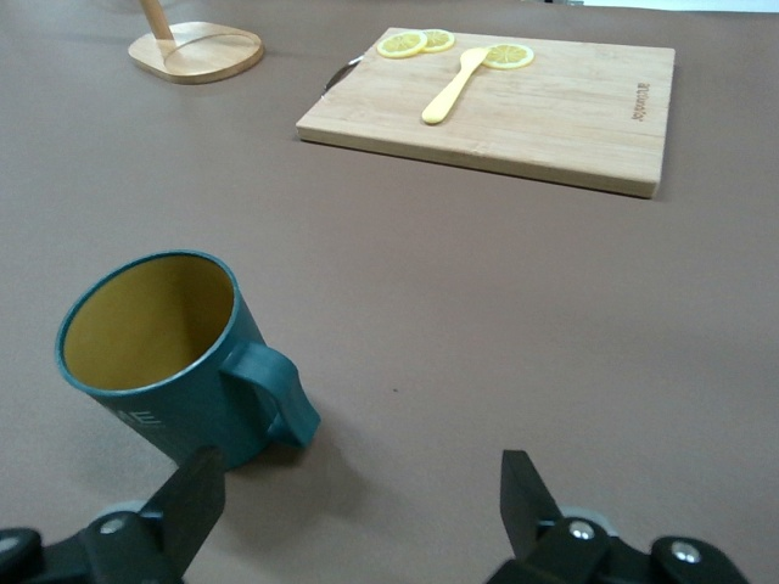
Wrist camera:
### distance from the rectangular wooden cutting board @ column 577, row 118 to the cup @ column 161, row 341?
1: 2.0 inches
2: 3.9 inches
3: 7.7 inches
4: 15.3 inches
4: 15.3 inches

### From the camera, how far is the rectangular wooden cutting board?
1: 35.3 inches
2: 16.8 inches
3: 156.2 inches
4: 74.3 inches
2: 16.8 inches

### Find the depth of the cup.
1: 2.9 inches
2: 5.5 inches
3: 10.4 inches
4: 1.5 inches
3: 10.4 inches

